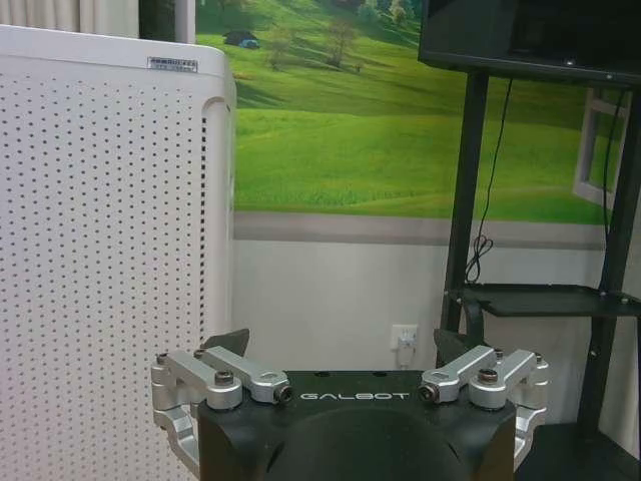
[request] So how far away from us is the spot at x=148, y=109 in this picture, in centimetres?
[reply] roughly 57.6 cm
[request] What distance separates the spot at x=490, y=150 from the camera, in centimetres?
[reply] roughly 119.2 cm
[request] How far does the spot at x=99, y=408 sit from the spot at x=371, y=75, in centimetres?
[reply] roughly 101.9 cm
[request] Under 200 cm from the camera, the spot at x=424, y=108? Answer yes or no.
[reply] yes
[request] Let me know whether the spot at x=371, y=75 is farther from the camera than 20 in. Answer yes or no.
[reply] yes
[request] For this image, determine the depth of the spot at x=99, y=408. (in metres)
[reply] roughly 0.640 m
